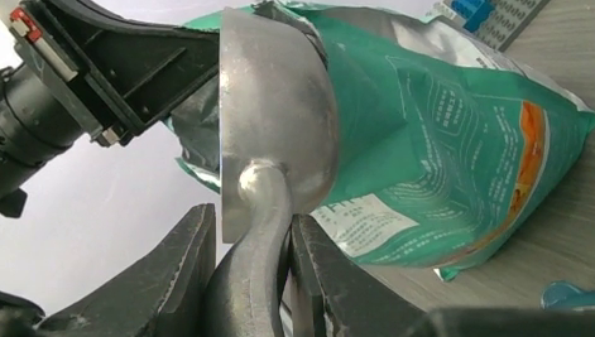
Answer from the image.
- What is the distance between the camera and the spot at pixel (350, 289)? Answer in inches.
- ~3.6 inches
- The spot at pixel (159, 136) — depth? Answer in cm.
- ~81.5 centimetres
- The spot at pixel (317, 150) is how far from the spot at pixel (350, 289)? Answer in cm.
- ~8.5 centimetres
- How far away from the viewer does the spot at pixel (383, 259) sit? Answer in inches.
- ~15.2 inches
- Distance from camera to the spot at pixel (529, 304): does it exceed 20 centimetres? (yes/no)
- Yes
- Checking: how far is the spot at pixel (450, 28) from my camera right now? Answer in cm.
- ~41.2 centimetres
